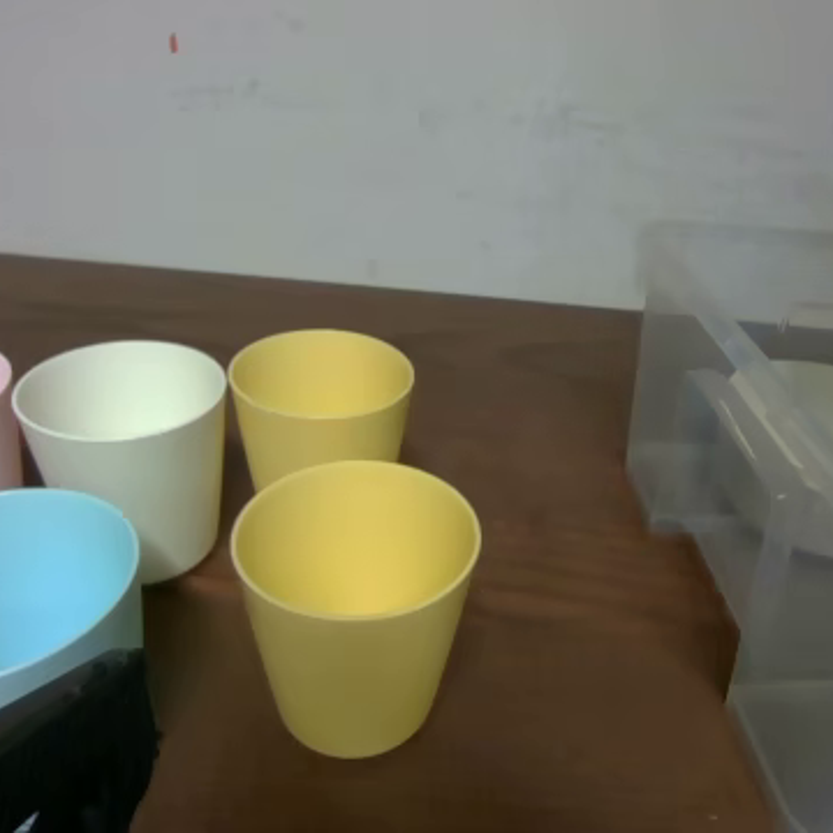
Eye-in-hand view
Which is closer to your fingertips, the pale white cup located at (119, 403) or the container located at (762, 297)?
the pale white cup

The yellow cup located at (357, 535) is on the left or the right of the end effector?
left

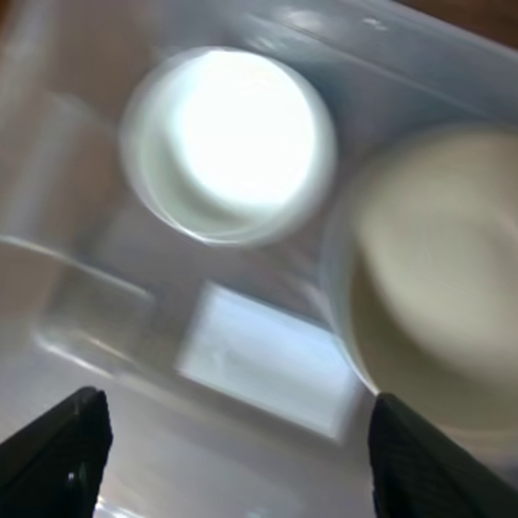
Which is closer to your fingertips, the white bowl located at (229, 146) or the container located at (59, 295)?
the white bowl

